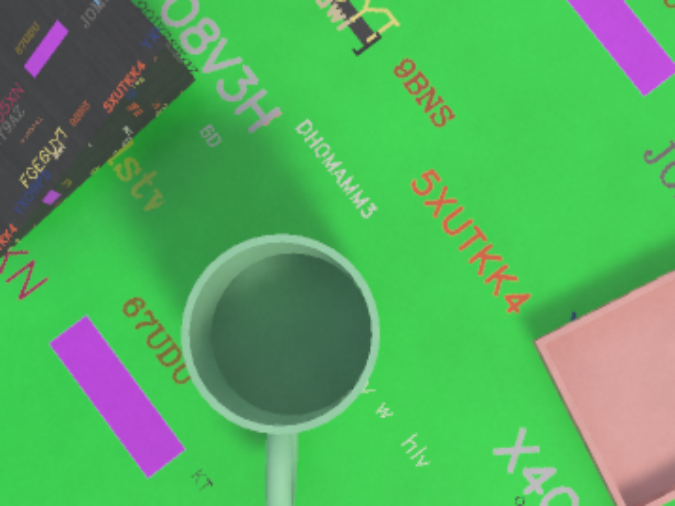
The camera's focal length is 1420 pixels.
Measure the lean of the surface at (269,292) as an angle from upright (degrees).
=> 90
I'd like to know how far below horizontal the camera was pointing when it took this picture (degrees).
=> 86
